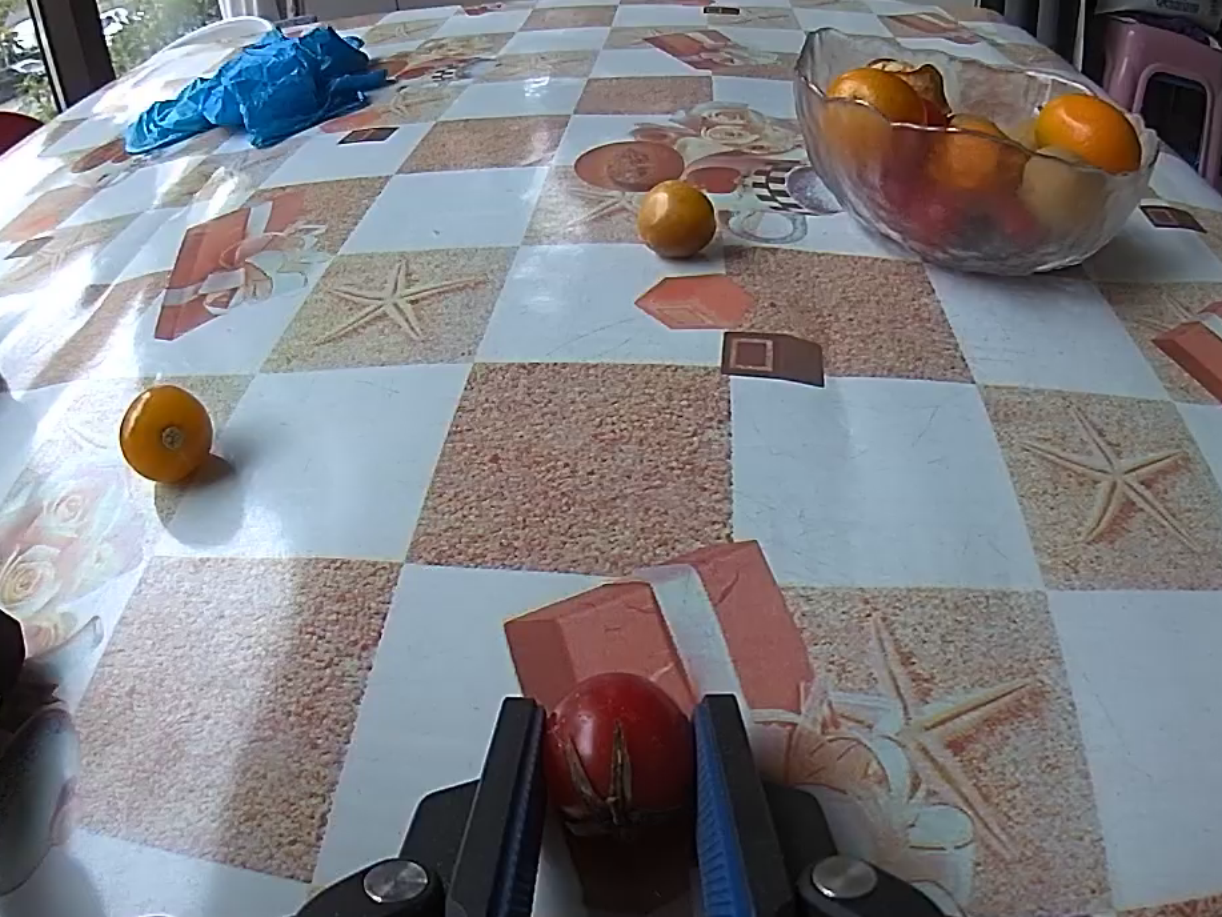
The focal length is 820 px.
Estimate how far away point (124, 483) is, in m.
0.182
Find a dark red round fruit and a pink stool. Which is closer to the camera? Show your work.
Dark red round fruit: pixel (616, 739), depth ≈ 10.8 cm
Pink stool: pixel (1141, 52), depth ≈ 115.6 cm
Compare the depths: 10.8 < 115.6
Closer: dark red round fruit
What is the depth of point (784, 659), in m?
0.141
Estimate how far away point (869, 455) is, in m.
0.176
